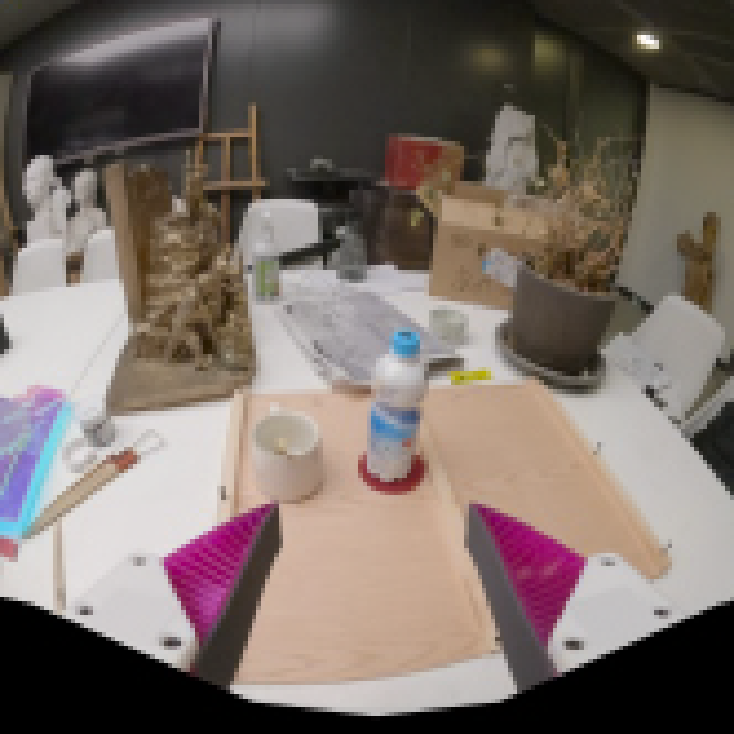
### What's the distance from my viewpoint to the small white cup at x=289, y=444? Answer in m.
0.515 m

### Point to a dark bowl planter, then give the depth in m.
x=563, y=316, 0.660 m

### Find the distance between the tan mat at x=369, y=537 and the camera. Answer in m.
0.427 m

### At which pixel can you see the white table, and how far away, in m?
x=643, y=470, 0.528 m

